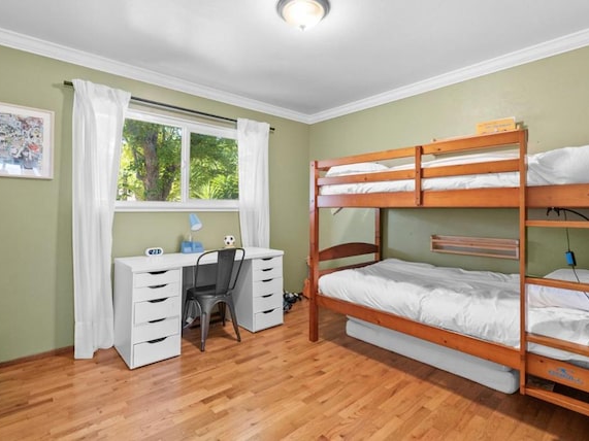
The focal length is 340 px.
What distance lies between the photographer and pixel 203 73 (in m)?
3.14

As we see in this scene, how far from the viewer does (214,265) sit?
3.51 meters

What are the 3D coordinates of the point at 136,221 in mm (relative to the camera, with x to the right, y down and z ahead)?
(-1432, 5, 3076)

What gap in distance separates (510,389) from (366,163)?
1865 mm

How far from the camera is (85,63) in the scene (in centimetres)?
277

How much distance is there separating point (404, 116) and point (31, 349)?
3878 mm

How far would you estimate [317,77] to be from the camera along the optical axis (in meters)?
3.23

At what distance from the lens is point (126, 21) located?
2.30 meters

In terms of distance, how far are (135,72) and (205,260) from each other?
179 centimetres

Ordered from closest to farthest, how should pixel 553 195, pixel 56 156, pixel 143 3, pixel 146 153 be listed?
pixel 553 195
pixel 143 3
pixel 56 156
pixel 146 153

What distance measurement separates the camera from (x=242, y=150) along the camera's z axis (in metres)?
3.72

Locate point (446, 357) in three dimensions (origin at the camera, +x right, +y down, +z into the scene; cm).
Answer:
(106, 96, 235)

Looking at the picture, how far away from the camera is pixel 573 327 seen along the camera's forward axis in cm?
163

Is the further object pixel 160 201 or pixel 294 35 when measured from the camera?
pixel 160 201

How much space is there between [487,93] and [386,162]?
1.10 metres

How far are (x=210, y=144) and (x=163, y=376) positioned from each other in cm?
228

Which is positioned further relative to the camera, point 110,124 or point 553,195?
point 110,124

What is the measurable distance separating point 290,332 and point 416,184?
1.82m

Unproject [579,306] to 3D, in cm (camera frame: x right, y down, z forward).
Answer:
(147, 45, 173)

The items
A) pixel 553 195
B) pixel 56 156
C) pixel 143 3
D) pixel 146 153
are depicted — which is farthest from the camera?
pixel 146 153

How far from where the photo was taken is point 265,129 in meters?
3.88

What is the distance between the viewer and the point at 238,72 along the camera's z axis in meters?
3.12

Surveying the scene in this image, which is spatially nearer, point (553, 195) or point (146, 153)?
point (553, 195)
